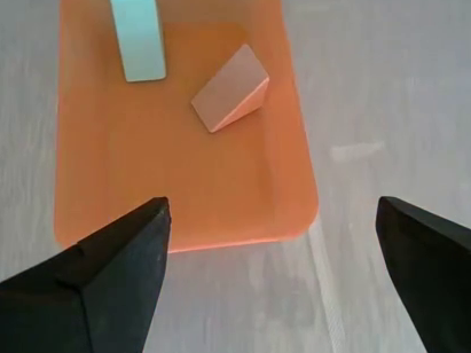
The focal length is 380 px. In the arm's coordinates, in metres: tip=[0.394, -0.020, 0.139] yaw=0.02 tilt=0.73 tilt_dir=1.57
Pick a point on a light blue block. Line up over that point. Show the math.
Light blue block: at (136, 37)
Going straight down, the gripper lands at: (247, 263)
Gap right in the picture: about -0.074 m
Gap up in the picture: about 0.144 m
Picture right, in the arm's axes = (cos(yaw), sin(yaw)) = (cos(0.02), sin(0.02)) = (1.000, 0.020)
Picture up, in the arm's axes = (-sin(yaw), cos(yaw)) = (-0.020, 1.000)
Move = gap right * picture right + gap up * picture up = -0.074 * (1.000, 0.020) + 0.144 * (-0.020, 1.000) = (-0.077, 0.143) m
New position = tip + move = (0.394, -0.020) + (-0.077, 0.143) = (0.317, 0.123) m
Length of the move = sqrt((-0.077)^2 + 0.143^2) = 0.162 m
Lined up already (within 0.02 m)? 0.162 >= 0.02, so no
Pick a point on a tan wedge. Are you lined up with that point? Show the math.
Tan wedge: at (230, 88)
Going straight down, the gripper lands at: (247, 263)
Gap right in the picture: about -0.011 m
Gap up in the picture: about 0.107 m
Picture right, in the arm's axes = (cos(yaw), sin(yaw)) = (cos(0.02), sin(0.02)) = (1.000, 0.020)
Picture up, in the arm's axes = (-sin(yaw), cos(yaw)) = (-0.020, 1.000)
Move = gap right * picture right + gap up * picture up = -0.011 * (1.000, 0.020) + 0.107 * (-0.020, 1.000) = (-0.013, 0.107) m
New position = tip + move = (0.394, -0.020) + (-0.013, 0.107) = (0.381, 0.087) m
Length of the move = sqrt((-0.013)^2 + 0.107^2) = 0.108 m
Lined up (within 0.02 m)? 0.108 >= 0.02, so no
